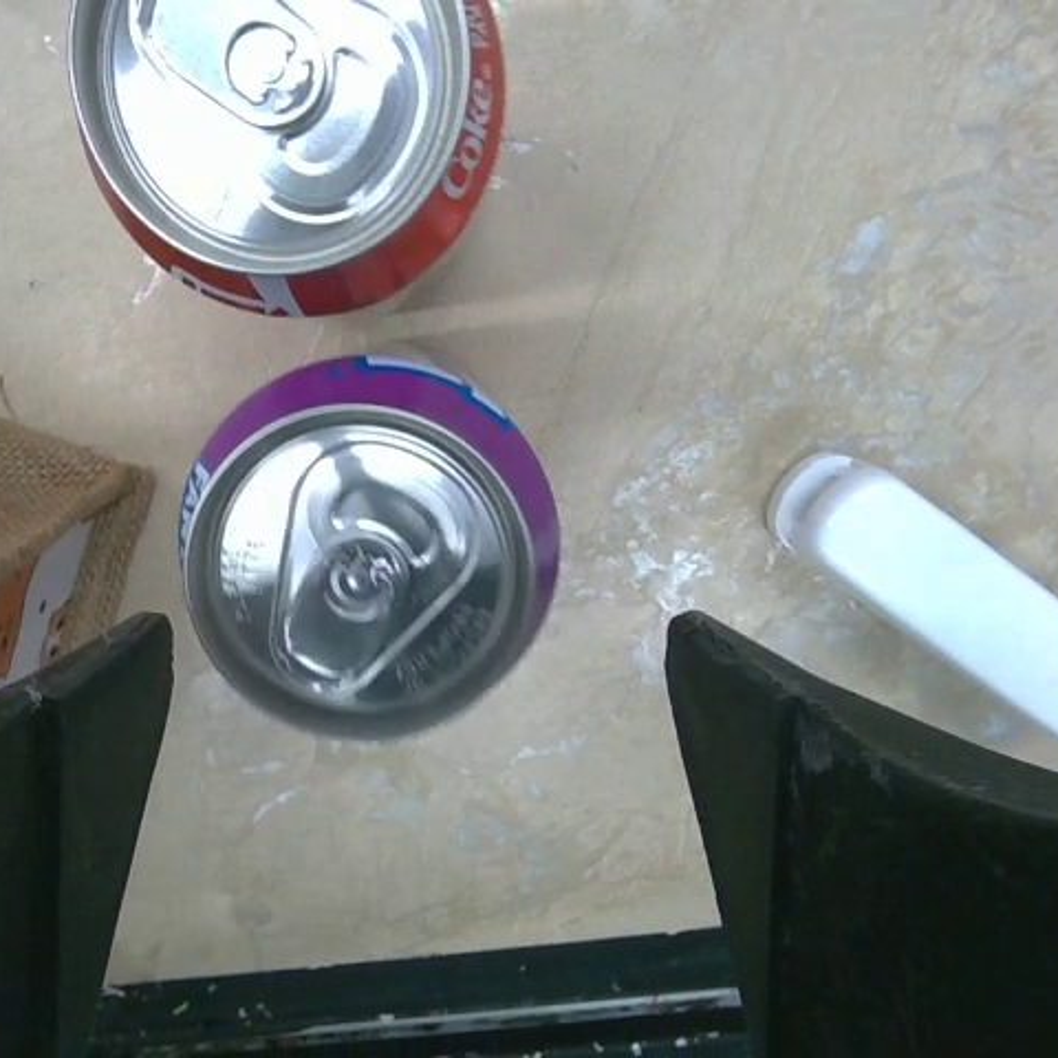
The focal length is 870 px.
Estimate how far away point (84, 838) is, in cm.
11.1
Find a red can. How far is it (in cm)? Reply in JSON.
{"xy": [285, 144], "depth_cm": 11.7}
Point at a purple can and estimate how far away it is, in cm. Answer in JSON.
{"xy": [369, 541], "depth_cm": 13.3}
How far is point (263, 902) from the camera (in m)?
0.281
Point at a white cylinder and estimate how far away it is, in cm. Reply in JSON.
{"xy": [953, 596], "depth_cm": 21.0}
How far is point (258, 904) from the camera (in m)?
0.281
